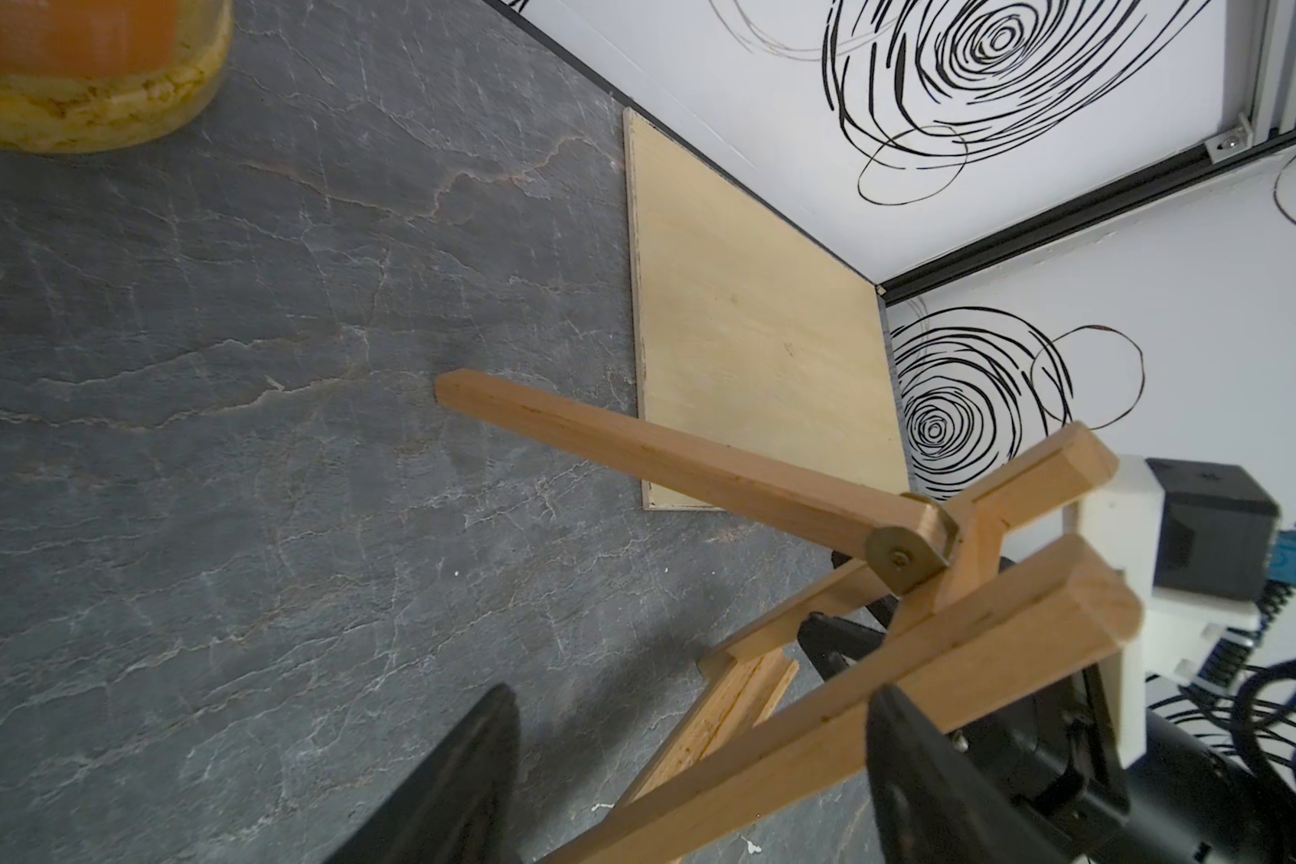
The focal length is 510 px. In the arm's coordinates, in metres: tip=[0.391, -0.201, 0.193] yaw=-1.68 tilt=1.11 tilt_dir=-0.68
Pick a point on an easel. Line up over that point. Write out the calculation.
Easel: at (1035, 623)
Spot straight below the gripper: (369, 664)
Gap right in the image ≈ 0.040 m
Gap up in the image ≈ 0.012 m
Image right, in the arm's axes = (cos(yaw), sin(yaw)) = (cos(-1.68), sin(-1.68)) = (-0.109, -0.994)
Image up, in the arm's axes = (-sin(yaw), cos(yaw)) = (0.994, -0.109)
Move = gap right · image right + gap up · image up = 0.040 · (-0.109, -0.994) + 0.012 · (0.994, -0.109) = (0.008, -0.041) m
New position = tip + move = (0.391, -0.201) + (0.008, -0.041) = (0.399, -0.242) m
Length of the move = √(0.008² + (-0.041)²) = 0.042 m
Lined up before moving (within 0.02 m)? 0.042 ≥ 0.02, so no
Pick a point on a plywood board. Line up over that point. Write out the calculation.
Plywood board: at (759, 339)
Spot straight below the gripper: (369, 664)
Gap right in the image ≈ 0.269 m
Gap up in the image ≈ 0.246 m
Image right, in the arm's axes = (cos(yaw), sin(yaw)) = (cos(-1.68), sin(-1.68)) = (-0.109, -0.994)
Image up, in the arm's axes = (-sin(yaw), cos(yaw)) = (0.994, -0.109)
Move = gap right · image right + gap up · image up = 0.269 · (-0.109, -0.994) + 0.246 · (0.994, -0.109) = (0.215, -0.294) m
New position = tip + move = (0.391, -0.201) + (0.215, -0.294) = (0.606, -0.495) m
Length of the move = √(0.215² + (-0.294)²) = 0.364 m
Lined up before moving (within 0.02 m)? 0.364 ≥ 0.02, so no
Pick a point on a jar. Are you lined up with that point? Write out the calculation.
Jar: at (96, 27)
Spot straight below the gripper: (369, 664)
Gap right in the image ≈ -0.122 m
Gap up in the image ≈ 0.161 m
Image right, in the arm's axes = (cos(yaw), sin(yaw)) = (cos(-1.68), sin(-1.68)) = (-0.109, -0.994)
Image up, in the arm's axes = (-sin(yaw), cos(yaw)) = (0.994, -0.109)
Move = gap right · image right + gap up · image up = -0.122 · (-0.109, -0.994) + 0.161 · (0.994, -0.109) = (0.173, 0.104) m
New position = tip + move = (0.391, -0.201) + (0.173, 0.104) = (0.564, -0.097) m
Length of the move = √(0.173² + 0.104²) = 0.202 m
Lined up (within 0.02 m)? 0.202 ≥ 0.02, so no
